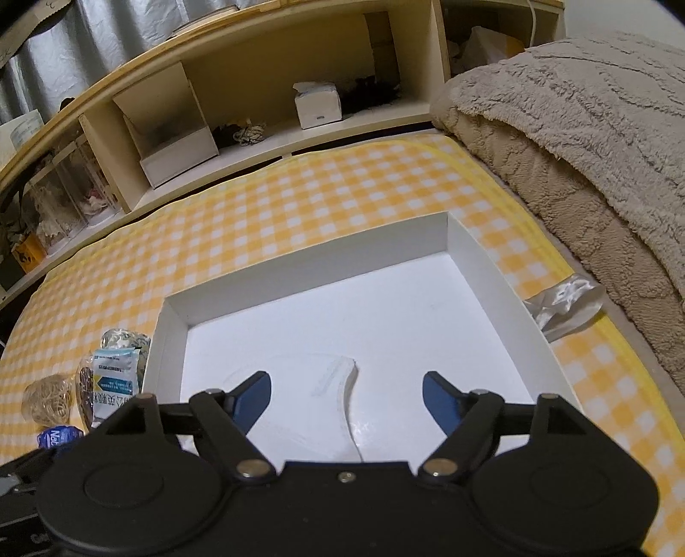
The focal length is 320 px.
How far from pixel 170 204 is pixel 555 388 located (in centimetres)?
66.3

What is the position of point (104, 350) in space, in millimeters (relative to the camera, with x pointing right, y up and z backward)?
(-269, -58, -269)

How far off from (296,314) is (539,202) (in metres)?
0.321

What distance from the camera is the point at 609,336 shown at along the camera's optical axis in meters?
0.230

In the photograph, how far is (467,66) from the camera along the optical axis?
607mm

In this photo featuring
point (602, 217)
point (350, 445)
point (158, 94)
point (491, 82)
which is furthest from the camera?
point (158, 94)

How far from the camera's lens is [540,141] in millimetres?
287

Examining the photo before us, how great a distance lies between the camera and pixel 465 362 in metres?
0.249

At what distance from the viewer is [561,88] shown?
0.793 ft

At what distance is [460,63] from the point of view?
2.019ft

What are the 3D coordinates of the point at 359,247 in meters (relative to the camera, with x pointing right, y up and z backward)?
(0.009, 0.050, -0.315)

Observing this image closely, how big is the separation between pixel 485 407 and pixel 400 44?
0.827 meters

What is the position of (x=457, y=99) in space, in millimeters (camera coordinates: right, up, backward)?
(165, 305, -404)

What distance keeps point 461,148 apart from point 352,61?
0.421 meters

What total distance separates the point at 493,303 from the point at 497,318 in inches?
0.50

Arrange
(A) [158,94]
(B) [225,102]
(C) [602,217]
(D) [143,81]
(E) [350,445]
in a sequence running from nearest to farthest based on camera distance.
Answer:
(E) [350,445], (C) [602,217], (D) [143,81], (A) [158,94], (B) [225,102]

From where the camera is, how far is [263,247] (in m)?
0.402

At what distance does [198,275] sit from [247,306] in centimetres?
11.6

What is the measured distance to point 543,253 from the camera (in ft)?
1.030

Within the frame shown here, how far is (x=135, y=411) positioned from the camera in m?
0.073

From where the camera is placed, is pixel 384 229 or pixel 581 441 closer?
pixel 581 441

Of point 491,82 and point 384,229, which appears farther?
point 491,82

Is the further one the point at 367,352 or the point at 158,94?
the point at 158,94
